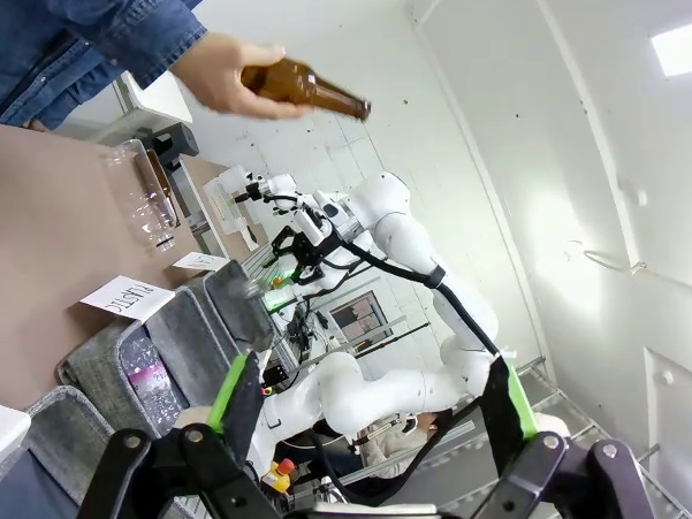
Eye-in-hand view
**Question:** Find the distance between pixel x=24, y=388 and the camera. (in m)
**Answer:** 0.34

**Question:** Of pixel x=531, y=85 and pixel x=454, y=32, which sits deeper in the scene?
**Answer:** pixel x=454, y=32

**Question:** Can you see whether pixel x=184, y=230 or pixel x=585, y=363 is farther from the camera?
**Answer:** pixel x=585, y=363

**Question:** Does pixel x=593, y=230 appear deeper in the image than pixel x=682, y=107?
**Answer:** yes

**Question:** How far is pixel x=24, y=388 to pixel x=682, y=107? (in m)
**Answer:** 2.38

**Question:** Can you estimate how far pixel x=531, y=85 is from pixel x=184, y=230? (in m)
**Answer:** 2.65

